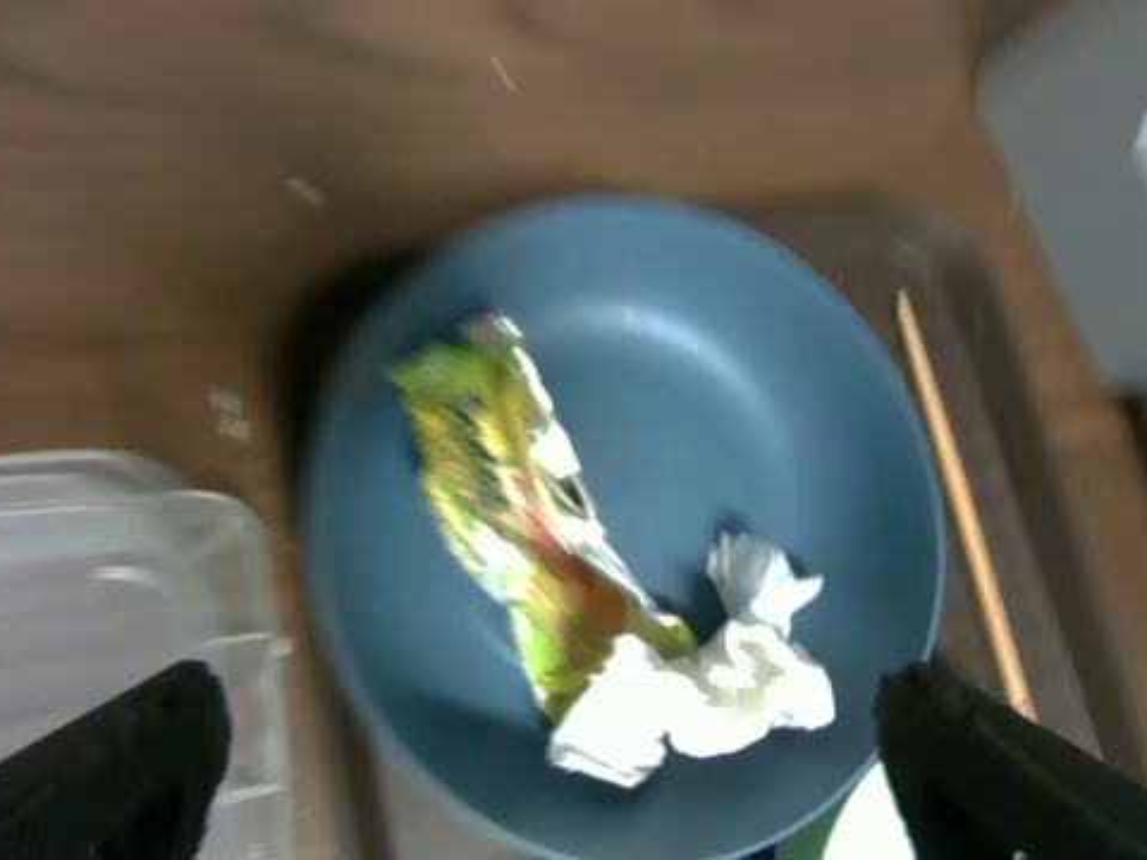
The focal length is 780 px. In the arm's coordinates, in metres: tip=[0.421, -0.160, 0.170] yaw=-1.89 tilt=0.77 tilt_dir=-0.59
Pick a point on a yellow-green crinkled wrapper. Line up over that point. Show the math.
Yellow-green crinkled wrapper: at (498, 490)
Spot straight below the gripper: (418, 674)
Offset right in the picture ≈ 0.021 m
Offset up in the picture ≈ 0.058 m
Picture right, in the arm's axes = (cos(yaw), sin(yaw)) = (cos(-1.89), sin(-1.89)) = (-0.314, -0.949)
Picture up, in the arm's axes = (-sin(yaw), cos(yaw)) = (0.949, -0.314)
Move = offset right · picture right + offset up · picture up = 0.021 · (-0.314, -0.949) + 0.058 · (0.949, -0.314) = (0.048, -0.038) m
New position = tip + move = (0.421, -0.160) + (0.048, -0.038) = (0.469, -0.198) m
Length of the move = √(0.048² + (-0.038)²) = 0.061 m
Lined up before moving (within 0.02 m)? 0.061 ≥ 0.02, so no
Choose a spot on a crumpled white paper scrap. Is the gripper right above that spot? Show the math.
Crumpled white paper scrap: at (722, 670)
Spot straight below the gripper: (418, 674)
Offset right in the picture ≈ 0.093 m
Offset up in the picture ≈ 0.002 m
Picture right, in the arm's axes = (cos(yaw), sin(yaw)) = (cos(-1.89), sin(-1.89)) = (-0.314, -0.949)
Picture up, in the arm's axes = (-sin(yaw), cos(yaw)) = (0.949, -0.314)
Move = offset right · picture right + offset up · picture up = 0.093 · (-0.314, -0.949) + 0.002 · (0.949, -0.314) = (-0.027, -0.089) m
New position = tip + move = (0.421, -0.160) + (-0.027, -0.089) = (0.394, -0.249) m
Length of the move = √((-0.027)² + (-0.089)²) = 0.093 m
Lined up (within 0.02 m)? 0.093 ≥ 0.02, so no
